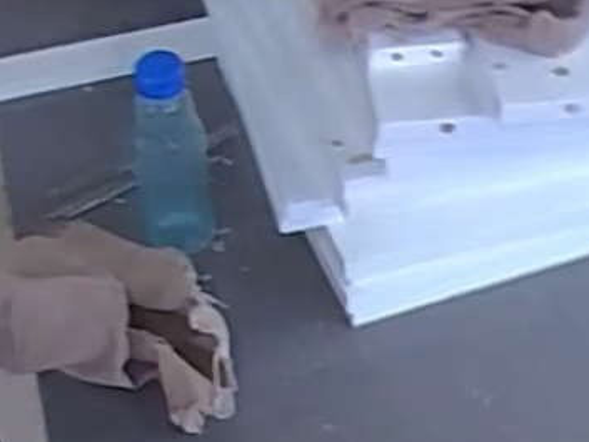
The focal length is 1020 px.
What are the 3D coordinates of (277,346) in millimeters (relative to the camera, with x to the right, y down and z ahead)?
(-14, 102, 843)

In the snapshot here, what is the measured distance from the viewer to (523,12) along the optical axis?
0.733m

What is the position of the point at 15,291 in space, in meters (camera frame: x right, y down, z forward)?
(-0.223, 0.056, 0.813)

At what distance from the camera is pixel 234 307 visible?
868 mm

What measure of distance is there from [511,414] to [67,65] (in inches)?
22.14

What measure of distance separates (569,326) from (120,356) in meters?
0.364

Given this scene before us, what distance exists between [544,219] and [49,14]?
0.603 meters

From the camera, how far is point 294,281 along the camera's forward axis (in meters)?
0.878

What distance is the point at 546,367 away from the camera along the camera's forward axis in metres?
0.825

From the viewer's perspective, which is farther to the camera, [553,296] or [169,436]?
[553,296]

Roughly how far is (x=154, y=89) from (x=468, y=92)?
9.24 inches

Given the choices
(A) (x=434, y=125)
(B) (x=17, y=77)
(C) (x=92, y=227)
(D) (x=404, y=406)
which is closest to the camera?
(A) (x=434, y=125)

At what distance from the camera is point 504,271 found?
868 mm

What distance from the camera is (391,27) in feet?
2.459

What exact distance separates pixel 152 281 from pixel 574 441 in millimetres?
350

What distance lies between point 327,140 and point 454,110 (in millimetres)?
113

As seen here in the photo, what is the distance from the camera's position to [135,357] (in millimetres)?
804

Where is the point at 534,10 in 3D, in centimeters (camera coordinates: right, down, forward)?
(17.0, -14.9, 73.1)

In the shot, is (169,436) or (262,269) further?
(262,269)

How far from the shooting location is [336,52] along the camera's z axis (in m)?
0.788

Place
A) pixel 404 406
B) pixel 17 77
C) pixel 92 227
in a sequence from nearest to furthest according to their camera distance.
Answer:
pixel 404 406, pixel 92 227, pixel 17 77

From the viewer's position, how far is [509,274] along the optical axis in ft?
2.854

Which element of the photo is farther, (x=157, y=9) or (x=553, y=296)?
(x=157, y=9)
